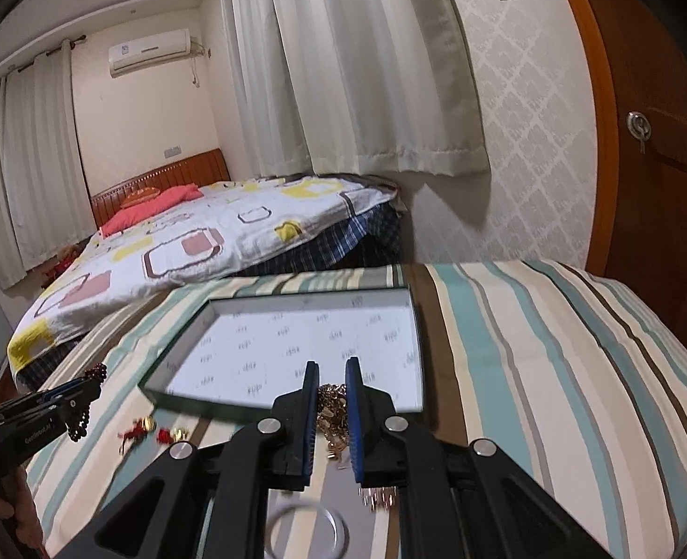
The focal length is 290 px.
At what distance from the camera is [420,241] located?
1.089 meters

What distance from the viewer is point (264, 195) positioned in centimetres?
115.4

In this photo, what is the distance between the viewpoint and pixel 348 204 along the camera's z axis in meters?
0.961

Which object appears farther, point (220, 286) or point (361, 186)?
point (361, 186)

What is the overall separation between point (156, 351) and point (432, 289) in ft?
1.476

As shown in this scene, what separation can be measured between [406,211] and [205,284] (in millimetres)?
775

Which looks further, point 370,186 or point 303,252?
point 370,186

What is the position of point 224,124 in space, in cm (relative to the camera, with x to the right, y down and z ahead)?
(-108.7, -147.0, 224.1)

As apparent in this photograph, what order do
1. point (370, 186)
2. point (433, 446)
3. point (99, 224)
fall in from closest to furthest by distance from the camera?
point (433, 446)
point (370, 186)
point (99, 224)

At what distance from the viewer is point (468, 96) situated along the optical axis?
0.639 meters

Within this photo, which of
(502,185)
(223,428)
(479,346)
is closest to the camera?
(223,428)

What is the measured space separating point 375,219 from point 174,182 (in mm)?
2201

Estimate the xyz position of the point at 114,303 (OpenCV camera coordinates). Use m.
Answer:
(-0.597, 0.052, 0.572)

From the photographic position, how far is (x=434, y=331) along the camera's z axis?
0.344m

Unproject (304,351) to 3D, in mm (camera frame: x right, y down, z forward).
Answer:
(-49, 90, 351)

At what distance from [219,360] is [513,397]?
1.179ft

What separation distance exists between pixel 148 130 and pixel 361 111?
2.320 m

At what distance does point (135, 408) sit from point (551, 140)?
1.017 m

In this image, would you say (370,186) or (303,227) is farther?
(370,186)

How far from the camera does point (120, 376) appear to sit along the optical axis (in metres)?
0.333

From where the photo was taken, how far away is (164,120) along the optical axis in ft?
6.668

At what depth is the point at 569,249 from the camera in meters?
0.619

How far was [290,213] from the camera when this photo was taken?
3.021 feet
